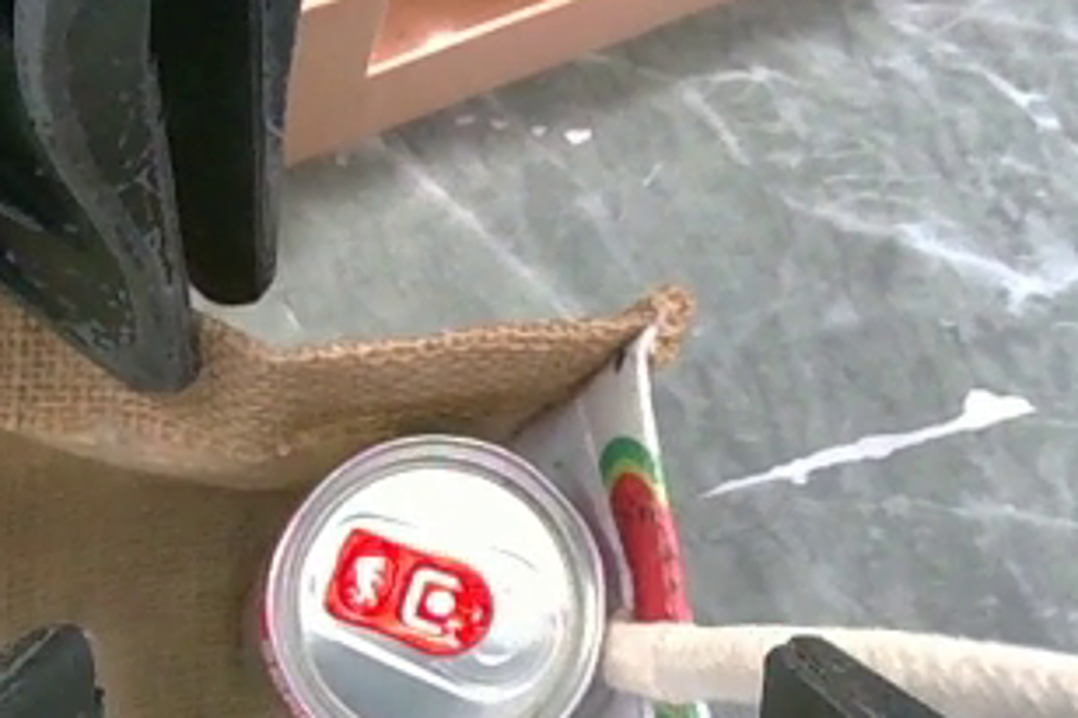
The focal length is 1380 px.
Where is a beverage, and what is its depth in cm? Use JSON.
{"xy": [435, 597], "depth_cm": 20.6}
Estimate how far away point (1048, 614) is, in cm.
37.6
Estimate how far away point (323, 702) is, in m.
0.203
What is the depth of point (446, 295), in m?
0.354
